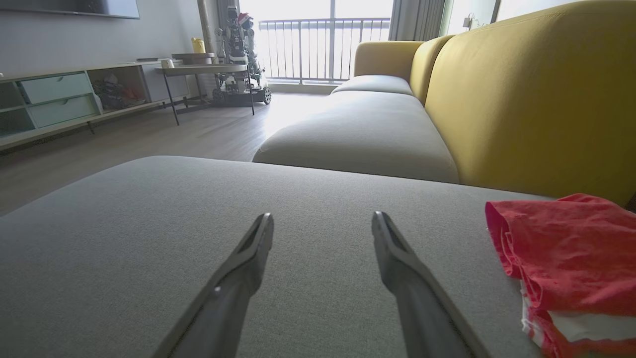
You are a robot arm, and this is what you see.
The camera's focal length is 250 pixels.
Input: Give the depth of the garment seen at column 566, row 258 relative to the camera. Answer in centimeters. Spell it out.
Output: Twenty-one centimetres
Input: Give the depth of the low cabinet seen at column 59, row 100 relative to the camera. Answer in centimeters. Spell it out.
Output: One hundred fifty-nine centimetres
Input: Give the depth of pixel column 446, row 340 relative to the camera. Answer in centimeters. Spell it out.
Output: Six centimetres
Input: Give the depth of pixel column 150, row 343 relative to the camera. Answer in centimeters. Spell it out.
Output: Nineteen centimetres
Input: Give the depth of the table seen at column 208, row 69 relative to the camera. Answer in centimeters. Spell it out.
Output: Two hundred seven centimetres
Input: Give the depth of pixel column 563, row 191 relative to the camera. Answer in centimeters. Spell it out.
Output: Forty-seven centimetres
